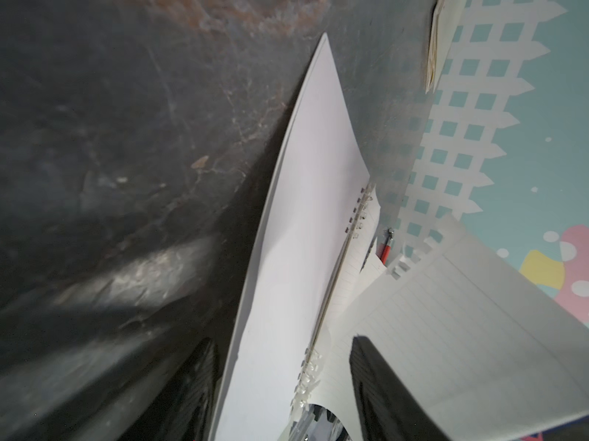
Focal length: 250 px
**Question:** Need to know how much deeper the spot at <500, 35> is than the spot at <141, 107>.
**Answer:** 46 centimeters

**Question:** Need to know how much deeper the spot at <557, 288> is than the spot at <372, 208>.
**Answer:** 27 centimeters

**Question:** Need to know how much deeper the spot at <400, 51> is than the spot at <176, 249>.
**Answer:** 14 centimeters

